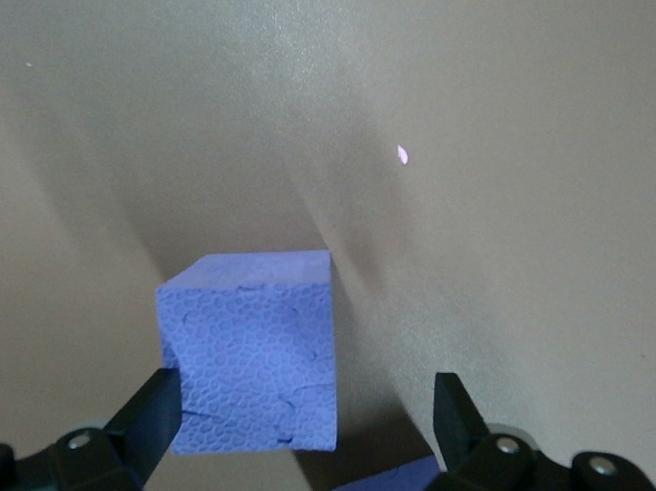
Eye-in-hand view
The planar move that aligns the end effector with the purple block at (246, 317) is 2 cm to the left and 3 cm up.
